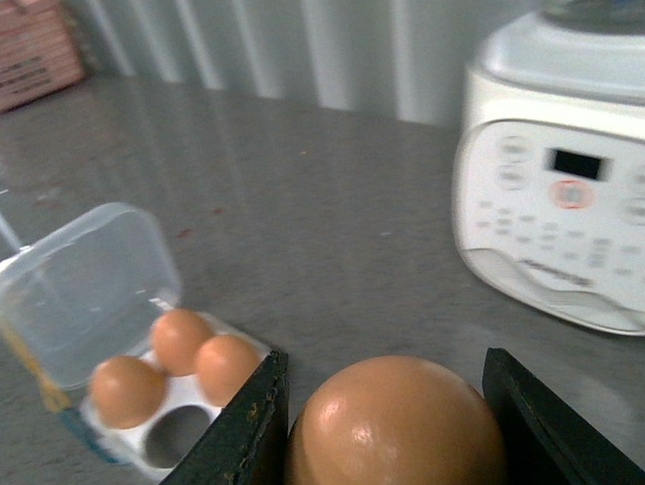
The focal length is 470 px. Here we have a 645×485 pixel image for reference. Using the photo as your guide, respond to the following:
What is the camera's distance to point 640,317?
0.275 meters

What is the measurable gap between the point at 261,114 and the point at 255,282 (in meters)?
0.406

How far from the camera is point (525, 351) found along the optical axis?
11.90 inches

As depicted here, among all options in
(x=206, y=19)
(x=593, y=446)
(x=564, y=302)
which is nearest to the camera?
(x=593, y=446)

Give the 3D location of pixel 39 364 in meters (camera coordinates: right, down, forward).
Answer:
(-0.165, 0.071, 0.275)

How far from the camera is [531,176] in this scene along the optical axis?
277 mm

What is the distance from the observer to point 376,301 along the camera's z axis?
0.368 meters

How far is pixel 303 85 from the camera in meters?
0.758

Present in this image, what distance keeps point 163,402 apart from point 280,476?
0.749ft

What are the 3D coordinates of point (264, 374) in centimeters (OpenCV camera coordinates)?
(-1.1, 2.5, 8.7)

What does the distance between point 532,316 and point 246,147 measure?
45.7 centimetres

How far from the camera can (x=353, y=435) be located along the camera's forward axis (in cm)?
7.6

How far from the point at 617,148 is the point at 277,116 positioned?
0.556 meters

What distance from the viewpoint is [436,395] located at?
0.080 m

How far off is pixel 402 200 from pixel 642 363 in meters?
0.255

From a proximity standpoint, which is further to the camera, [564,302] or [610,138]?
[564,302]

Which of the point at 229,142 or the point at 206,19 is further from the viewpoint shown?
the point at 206,19

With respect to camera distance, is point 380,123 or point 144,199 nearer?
point 144,199

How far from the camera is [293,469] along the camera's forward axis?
0.081 metres

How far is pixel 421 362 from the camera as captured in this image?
89 mm

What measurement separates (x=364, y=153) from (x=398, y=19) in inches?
6.94

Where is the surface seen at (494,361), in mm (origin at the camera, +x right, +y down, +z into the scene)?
(34, 23, 90)

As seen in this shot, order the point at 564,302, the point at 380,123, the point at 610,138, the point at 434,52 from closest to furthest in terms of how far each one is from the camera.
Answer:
the point at 610,138
the point at 564,302
the point at 434,52
the point at 380,123
